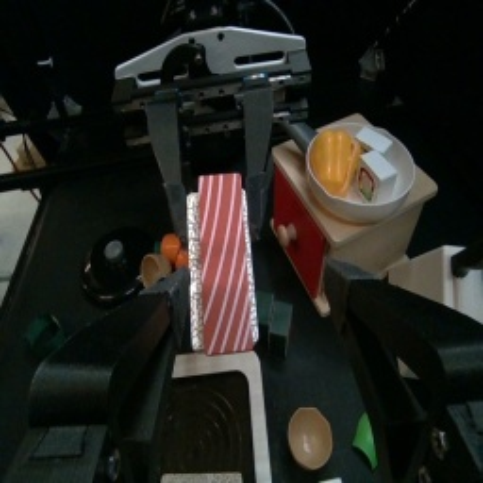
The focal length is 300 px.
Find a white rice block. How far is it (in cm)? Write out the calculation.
Position in the image: (376, 176)
Edges: (357, 176), (395, 176)
Span in the image = 395 - 357 = 38 px
Real span ≈ 3.9 cm
Distance = focal length * real span / span in the image = 300 * 3.9 / 38 = 30.8 cm
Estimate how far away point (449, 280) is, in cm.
27.0
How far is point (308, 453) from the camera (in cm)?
29.0
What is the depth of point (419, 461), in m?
0.08
